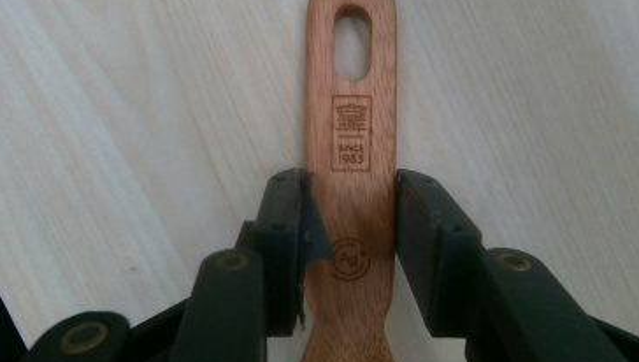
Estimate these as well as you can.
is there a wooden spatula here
Yes.
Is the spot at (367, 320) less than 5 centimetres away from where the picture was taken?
No.
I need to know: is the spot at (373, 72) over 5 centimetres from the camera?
Yes.
